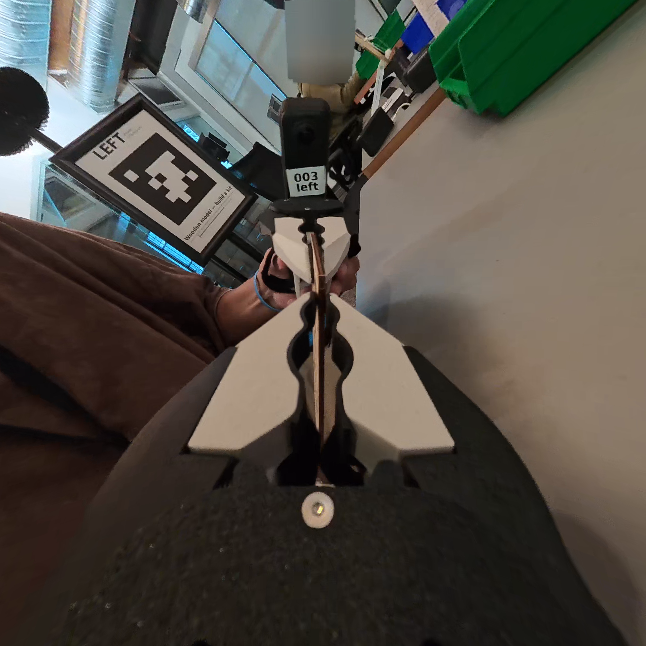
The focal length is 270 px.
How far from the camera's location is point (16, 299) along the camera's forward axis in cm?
26.2

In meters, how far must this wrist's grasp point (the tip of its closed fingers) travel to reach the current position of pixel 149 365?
0.255

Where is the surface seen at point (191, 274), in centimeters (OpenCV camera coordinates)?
(-22.0, -8.2, 45.3)

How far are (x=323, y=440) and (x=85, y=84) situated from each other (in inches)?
165.86

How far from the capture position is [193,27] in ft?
12.366

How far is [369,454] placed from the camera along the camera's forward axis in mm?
68

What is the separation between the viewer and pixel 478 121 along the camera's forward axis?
385 mm

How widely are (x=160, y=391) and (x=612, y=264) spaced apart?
15.22 inches

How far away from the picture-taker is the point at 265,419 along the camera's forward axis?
0.231 feet

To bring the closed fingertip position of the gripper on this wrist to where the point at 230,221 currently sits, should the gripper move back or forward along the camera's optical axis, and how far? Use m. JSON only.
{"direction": "forward", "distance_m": 0.507}

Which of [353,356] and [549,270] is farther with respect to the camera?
[549,270]

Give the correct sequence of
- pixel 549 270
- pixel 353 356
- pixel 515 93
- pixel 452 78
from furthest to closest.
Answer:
pixel 452 78
pixel 515 93
pixel 549 270
pixel 353 356

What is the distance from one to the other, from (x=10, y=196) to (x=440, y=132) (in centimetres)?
360.0

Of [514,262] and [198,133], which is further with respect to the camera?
[198,133]

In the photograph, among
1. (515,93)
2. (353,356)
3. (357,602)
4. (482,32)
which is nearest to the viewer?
(357,602)

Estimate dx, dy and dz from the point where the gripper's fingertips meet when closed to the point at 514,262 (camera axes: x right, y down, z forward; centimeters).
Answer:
(14.3, -3.0, 4.9)

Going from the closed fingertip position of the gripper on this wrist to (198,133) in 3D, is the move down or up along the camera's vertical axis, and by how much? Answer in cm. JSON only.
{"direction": "up", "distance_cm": 298.9}

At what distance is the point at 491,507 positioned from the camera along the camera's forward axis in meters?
0.053

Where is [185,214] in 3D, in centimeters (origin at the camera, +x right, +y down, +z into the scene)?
(-30.8, -24.4, 60.7)

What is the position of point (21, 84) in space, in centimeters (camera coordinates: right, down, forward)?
(-133.1, -105.3, 119.6)

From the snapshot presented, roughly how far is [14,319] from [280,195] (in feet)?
3.836

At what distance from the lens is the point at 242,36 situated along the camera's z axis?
3.885 m

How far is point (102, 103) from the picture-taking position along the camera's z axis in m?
2.899

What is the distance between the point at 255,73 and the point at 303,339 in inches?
222.50

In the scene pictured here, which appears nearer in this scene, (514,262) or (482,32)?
(514,262)

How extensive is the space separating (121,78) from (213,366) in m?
5.107

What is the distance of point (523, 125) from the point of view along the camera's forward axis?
11.56 inches
